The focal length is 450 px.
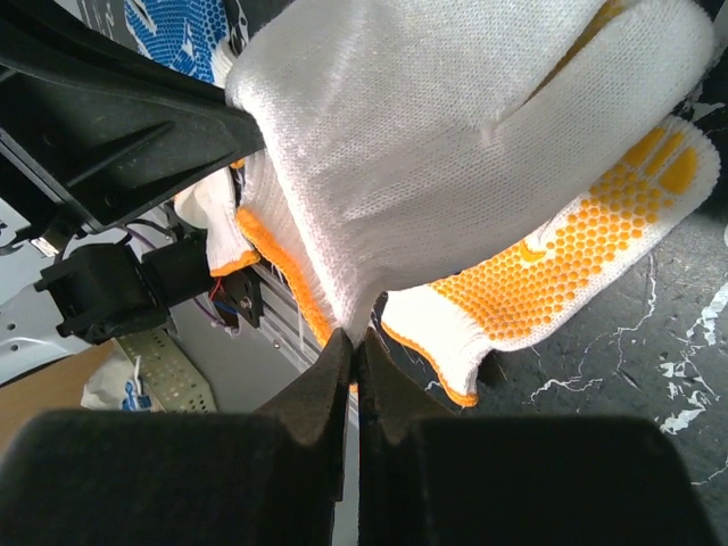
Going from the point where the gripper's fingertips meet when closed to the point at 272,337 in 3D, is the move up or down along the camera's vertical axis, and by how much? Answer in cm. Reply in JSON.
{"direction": "down", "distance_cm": 4.1}

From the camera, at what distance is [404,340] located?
0.265 meters

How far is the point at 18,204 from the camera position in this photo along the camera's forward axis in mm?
170

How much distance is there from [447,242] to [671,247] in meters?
0.078

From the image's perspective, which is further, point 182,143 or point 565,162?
point 182,143

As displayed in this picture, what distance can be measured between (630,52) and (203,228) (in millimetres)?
429

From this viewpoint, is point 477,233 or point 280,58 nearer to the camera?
point 477,233

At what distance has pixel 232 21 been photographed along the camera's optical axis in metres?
0.287

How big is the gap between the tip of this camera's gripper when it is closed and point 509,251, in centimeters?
8.0

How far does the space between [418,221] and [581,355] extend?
0.107 m

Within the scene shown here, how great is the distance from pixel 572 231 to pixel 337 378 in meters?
0.113

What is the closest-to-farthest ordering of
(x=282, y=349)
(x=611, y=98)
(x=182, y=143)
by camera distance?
1. (x=611, y=98)
2. (x=182, y=143)
3. (x=282, y=349)

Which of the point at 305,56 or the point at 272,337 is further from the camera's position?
the point at 272,337

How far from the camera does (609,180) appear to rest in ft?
0.479

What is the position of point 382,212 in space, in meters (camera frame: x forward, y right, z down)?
(0.139, 0.006, -0.020)

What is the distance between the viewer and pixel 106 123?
16.9 cm

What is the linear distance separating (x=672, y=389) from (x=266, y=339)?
15.03 inches

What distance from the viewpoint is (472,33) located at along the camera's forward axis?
135 mm

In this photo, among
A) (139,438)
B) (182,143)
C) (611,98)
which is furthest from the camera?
(182,143)

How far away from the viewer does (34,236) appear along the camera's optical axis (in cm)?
17.3

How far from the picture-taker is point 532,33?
5.07 inches

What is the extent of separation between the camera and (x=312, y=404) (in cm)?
8.1

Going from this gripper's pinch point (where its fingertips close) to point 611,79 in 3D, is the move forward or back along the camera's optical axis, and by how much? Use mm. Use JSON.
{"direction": "back", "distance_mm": 26}

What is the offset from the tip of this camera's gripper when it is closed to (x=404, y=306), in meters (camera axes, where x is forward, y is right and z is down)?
(0.102, 0.025, -0.004)

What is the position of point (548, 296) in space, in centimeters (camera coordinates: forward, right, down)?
(17.6, 7.3, 0.7)

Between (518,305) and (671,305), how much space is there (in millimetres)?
55

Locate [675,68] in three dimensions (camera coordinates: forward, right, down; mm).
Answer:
(119, 84, -56)
